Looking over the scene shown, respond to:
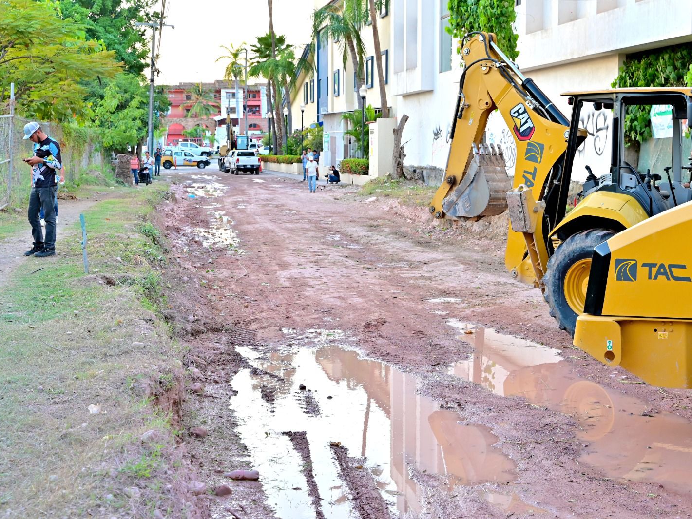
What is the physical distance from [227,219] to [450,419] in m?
17.8

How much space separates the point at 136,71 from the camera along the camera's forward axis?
159ft

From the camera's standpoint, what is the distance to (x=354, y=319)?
10476mm

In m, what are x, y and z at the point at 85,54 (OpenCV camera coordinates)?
(-7.32, -5.77, 23.06)

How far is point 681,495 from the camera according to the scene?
518cm

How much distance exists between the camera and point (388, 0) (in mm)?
37375

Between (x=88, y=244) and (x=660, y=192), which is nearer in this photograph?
(x=660, y=192)

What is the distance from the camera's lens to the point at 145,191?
29.4 m

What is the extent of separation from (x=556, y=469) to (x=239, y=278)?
8.72 meters

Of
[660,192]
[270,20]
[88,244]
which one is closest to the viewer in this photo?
[660,192]

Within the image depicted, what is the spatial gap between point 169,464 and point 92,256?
8.04 meters

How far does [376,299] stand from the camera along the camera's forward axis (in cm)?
1160

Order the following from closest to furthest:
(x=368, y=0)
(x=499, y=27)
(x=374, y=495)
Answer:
(x=374, y=495) → (x=499, y=27) → (x=368, y=0)

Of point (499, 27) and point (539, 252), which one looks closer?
point (539, 252)

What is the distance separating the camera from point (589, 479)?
17.9 ft

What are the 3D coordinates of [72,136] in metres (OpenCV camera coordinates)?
(-9.25, -4.17, 27.74)

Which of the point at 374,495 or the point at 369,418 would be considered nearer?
the point at 374,495

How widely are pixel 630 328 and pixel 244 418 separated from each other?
10.6 ft

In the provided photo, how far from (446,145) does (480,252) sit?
12.9 metres

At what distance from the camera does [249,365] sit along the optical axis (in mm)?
8537

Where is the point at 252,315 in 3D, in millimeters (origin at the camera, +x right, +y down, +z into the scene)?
(-1240, 741, 10800)

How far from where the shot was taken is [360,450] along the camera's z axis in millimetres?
6167

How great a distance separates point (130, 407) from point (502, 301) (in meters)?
6.73
